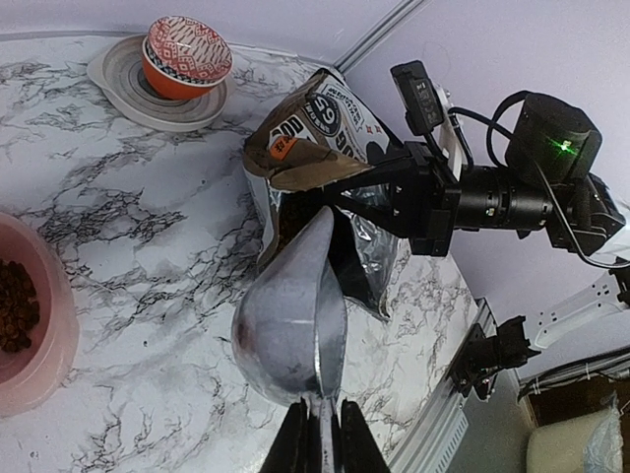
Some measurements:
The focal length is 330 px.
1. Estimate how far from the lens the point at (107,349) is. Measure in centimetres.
23.3 cm
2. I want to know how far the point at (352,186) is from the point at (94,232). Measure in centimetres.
24.4 cm
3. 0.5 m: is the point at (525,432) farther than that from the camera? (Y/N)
Y
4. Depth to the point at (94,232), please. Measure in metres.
0.265 m
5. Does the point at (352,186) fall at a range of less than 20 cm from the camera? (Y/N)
N
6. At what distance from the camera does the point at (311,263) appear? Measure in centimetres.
11.0 cm
